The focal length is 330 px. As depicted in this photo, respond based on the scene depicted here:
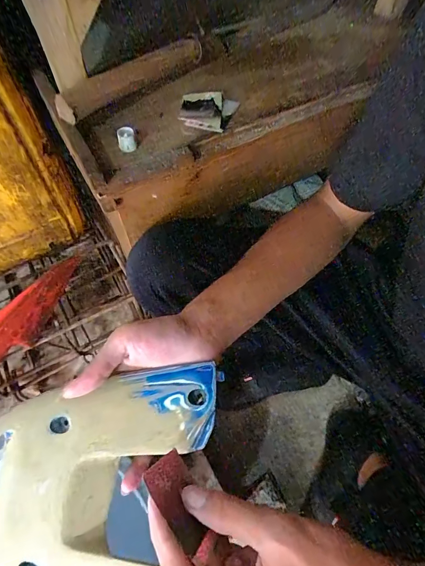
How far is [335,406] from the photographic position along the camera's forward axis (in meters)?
0.67

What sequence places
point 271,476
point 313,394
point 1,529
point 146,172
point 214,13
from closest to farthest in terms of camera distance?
1. point 1,529
2. point 146,172
3. point 214,13
4. point 271,476
5. point 313,394

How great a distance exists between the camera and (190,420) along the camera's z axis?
260mm

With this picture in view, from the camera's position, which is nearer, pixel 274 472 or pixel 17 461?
pixel 17 461

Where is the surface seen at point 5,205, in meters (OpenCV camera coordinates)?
(-0.262, -0.098, 0.423)

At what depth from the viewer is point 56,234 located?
52.0 cm

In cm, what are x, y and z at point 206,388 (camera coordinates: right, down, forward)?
(-0.5, 8.6, 27.1)

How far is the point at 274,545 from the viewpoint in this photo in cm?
17.8

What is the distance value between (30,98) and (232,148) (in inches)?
9.28

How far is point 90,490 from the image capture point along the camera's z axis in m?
0.25

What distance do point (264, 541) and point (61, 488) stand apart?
0.15 metres

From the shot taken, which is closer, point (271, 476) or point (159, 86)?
point (159, 86)

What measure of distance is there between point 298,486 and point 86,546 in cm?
47.1

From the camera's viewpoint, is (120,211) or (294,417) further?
(294,417)

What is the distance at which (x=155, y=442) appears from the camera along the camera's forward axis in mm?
252

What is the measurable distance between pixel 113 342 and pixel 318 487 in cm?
54.1

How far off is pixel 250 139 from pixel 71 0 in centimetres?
20.8

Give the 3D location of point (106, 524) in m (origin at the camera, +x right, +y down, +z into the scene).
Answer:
(-0.081, 0.184, 0.253)

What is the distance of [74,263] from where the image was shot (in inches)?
25.57

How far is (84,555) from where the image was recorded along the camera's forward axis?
0.779 feet

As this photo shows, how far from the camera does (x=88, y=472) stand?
0.809 ft

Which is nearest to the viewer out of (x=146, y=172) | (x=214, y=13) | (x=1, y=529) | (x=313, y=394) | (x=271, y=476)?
(x=1, y=529)

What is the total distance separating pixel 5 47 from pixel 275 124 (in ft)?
0.91
